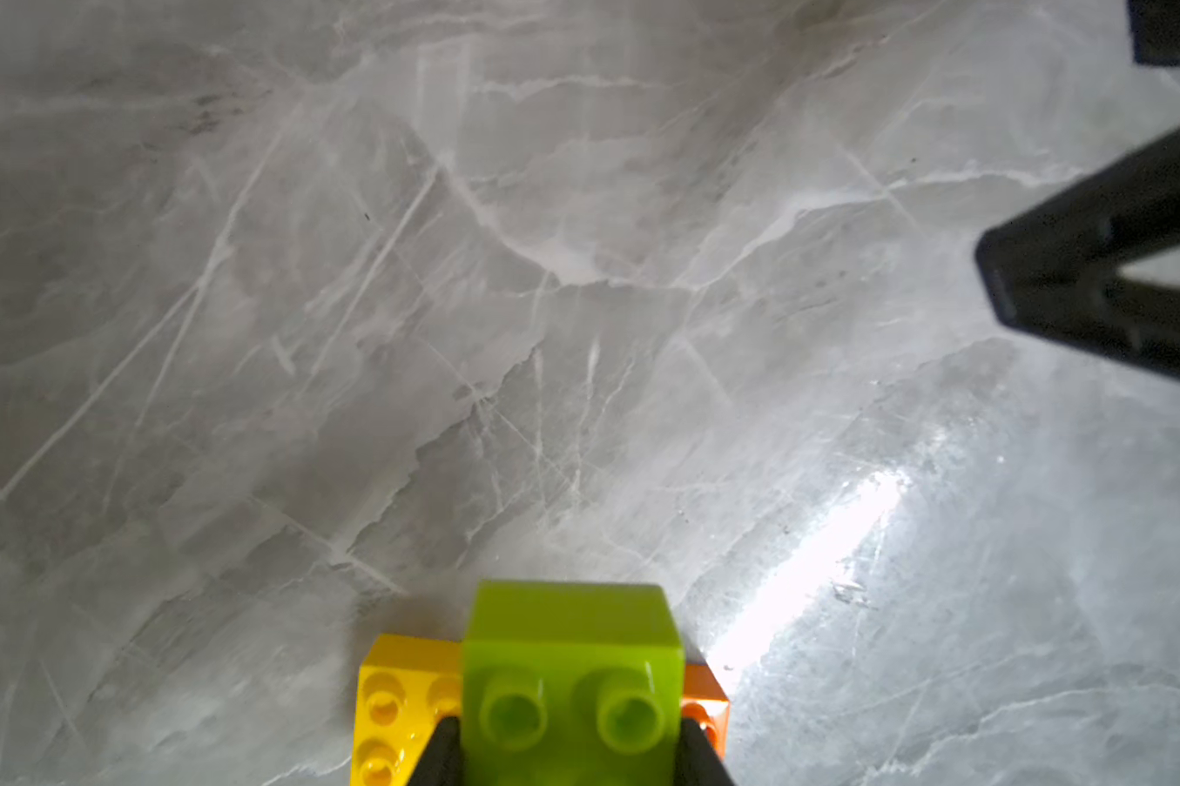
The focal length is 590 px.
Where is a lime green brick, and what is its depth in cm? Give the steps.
Pixel: (570, 652)
Opposite edges: (465, 766), (672, 769)
Size in pixels = sqrt((672 - 465)**2 + (769 - 766)**2) = 207 px
Real size ~ 2.9 cm
Distance = focal length * real size / size in pixels = 590 * 2.9 / 207 = 8.3 cm
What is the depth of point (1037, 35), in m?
0.163
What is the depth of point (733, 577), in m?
0.170
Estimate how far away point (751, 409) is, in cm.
16.7
